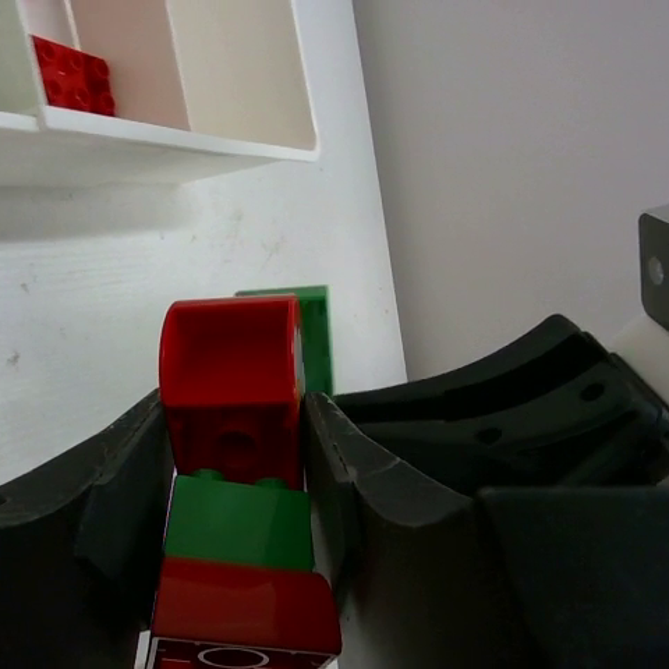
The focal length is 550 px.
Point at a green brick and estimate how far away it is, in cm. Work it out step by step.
Location: (236, 523)
Edges: (237, 564), (247, 485)
Size in pixels = sqrt((247 - 237)**2 + (564 - 485)**2) = 80 px
True size ~ 1.7 cm
Distance from the camera = focal length * true size / size in pixels = 550 * 1.7 / 80 = 11.7 cm
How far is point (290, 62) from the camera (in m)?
0.314
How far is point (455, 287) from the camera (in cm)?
71.7
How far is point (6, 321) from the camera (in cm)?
24.2
